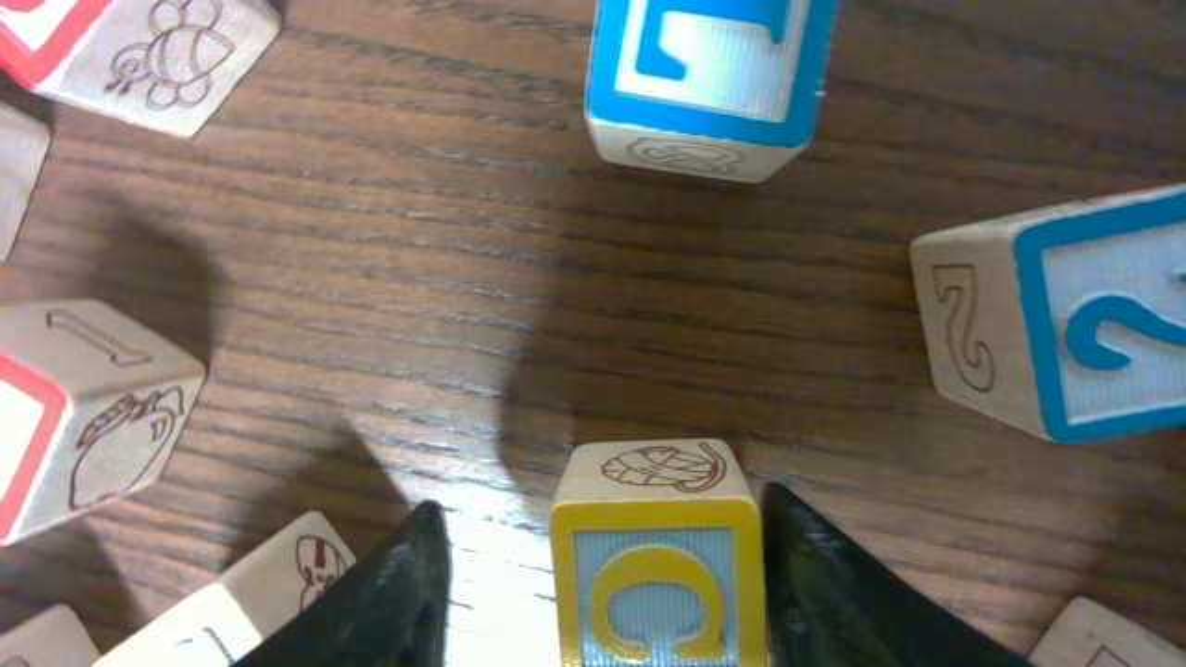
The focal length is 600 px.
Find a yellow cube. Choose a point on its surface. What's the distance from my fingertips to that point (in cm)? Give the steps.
Where the fingertips would meet: pixel (585, 551), depth ≈ 9.5 cm
Yellow cube: pixel (656, 521), depth ≈ 8.2 cm
Ahead = object depth - fingertip depth = 8.2 - 9.5 = -1.3 cm
Right of the fingertips ≈ 1.0 cm
Down from the fingertips ≈ -0.9 cm
Total distance = √(ahead² + right² + down²) = √((-1.3)² + 1.0² + (-0.9)²) = 1.9 cm
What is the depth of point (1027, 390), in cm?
8.0
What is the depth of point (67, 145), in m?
0.12
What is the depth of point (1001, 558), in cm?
11.0
